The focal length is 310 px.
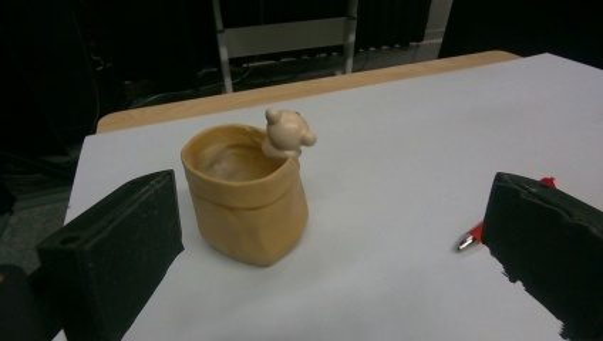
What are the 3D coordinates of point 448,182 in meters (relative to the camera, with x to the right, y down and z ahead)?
(0.144, 0.011, 0.302)

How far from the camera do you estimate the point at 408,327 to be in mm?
192

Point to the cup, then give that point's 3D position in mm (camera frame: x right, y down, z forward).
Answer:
(245, 196), at (-34, 15, 185)

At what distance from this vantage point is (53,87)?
1127 mm

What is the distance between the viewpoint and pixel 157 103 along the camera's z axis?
1761mm

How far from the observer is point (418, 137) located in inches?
14.40

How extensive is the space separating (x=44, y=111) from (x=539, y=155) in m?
1.448

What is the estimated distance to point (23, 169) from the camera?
114.7 centimetres

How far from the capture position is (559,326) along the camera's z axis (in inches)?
7.66

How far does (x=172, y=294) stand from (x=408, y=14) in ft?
8.595

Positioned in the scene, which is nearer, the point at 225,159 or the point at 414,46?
the point at 225,159

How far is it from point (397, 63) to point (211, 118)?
2158 mm

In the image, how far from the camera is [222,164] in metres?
0.248

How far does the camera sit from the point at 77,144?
1279 millimetres

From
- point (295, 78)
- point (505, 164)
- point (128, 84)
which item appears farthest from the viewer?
point (295, 78)

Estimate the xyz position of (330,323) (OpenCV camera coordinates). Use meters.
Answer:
(0.018, 0.096, 0.194)

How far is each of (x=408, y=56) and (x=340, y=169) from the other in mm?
2370

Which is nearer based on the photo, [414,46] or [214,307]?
[214,307]
